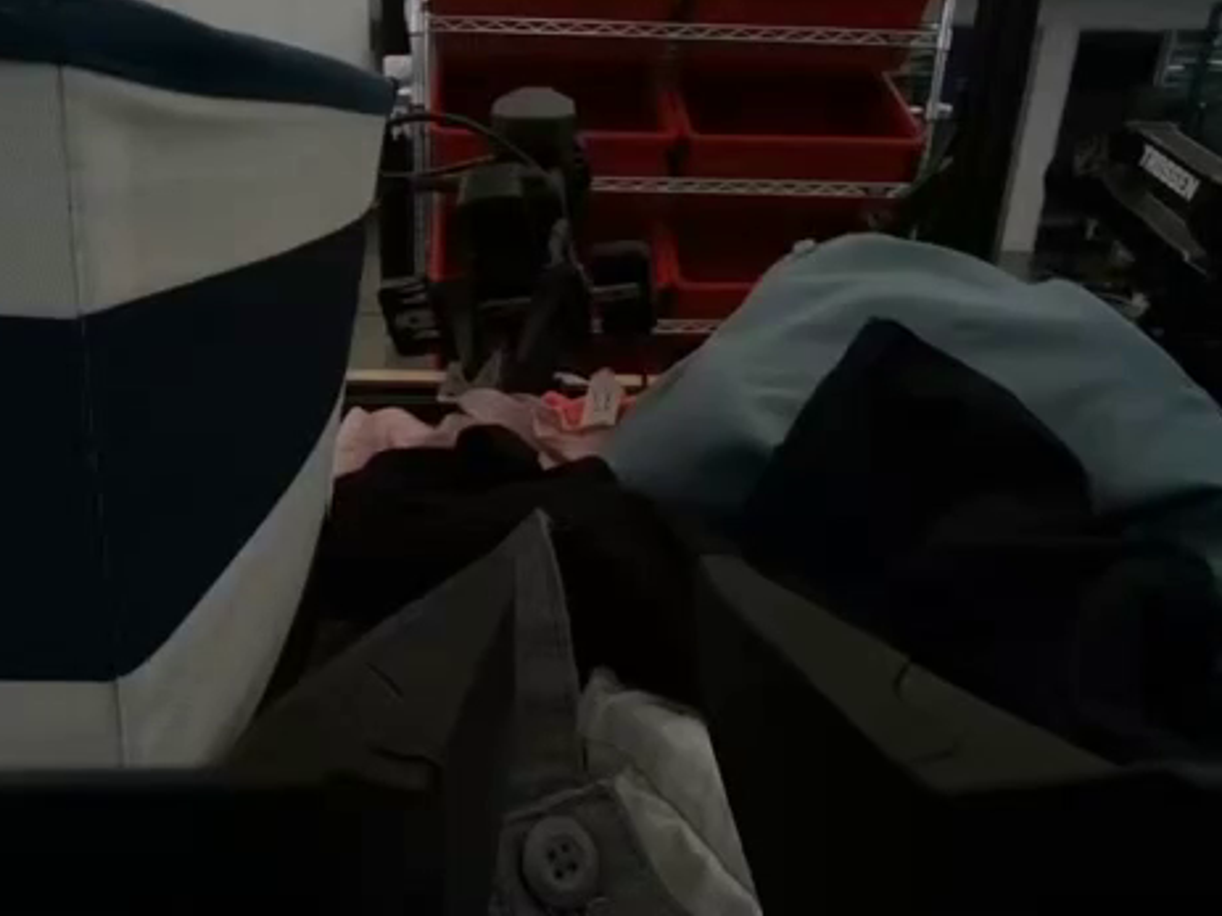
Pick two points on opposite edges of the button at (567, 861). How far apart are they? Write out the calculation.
True span: about 1.6 cm
Endpoints: (523, 861), (597, 861)
Apparent span = 597 - 523 = 74 px
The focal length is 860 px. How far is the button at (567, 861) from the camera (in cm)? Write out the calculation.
Depth = focal length * true span / apparent span = 860 * 1.6 / 74 = 18.6 cm
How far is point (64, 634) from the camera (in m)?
0.140
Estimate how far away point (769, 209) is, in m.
2.235
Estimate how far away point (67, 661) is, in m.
0.142
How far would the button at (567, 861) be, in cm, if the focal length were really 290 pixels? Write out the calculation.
Depth = focal length * true span / apparent span = 290 * 1.6 / 74 = 6.3 cm
